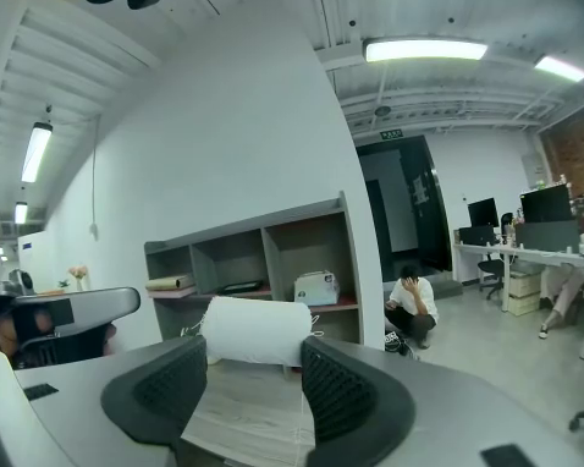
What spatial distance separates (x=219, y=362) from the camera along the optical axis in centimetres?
64.9

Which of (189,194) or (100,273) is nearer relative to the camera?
(189,194)

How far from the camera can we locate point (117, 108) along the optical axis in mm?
979

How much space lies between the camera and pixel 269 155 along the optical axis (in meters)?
0.67

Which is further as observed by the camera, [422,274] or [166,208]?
[422,274]

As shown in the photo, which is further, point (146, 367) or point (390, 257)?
point (390, 257)

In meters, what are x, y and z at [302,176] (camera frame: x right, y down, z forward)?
(0.039, -0.200, 0.644)

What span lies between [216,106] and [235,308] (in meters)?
0.95

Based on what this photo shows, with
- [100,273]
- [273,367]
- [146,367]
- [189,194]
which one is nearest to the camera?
[146,367]

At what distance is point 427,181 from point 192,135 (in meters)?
3.57

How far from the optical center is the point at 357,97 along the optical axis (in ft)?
6.18

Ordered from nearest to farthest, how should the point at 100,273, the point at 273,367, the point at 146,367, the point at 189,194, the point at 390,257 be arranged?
the point at 146,367
the point at 273,367
the point at 189,194
the point at 100,273
the point at 390,257

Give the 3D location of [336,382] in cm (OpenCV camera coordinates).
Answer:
(2.3, 6.8, 7.2)

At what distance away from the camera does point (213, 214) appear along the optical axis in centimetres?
71.7

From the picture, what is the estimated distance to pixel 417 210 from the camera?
10.689 ft

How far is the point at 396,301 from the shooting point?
1.71 metres

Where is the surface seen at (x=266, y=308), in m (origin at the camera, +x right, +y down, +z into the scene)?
(-0.015, 0.048, 0.110)

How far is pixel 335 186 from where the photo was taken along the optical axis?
2.039ft

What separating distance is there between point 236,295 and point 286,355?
513 millimetres

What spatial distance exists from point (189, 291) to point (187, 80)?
45.30 inches

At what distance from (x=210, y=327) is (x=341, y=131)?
70.9cm

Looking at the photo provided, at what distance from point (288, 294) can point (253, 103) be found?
0.79 metres

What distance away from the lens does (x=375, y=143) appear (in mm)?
2975
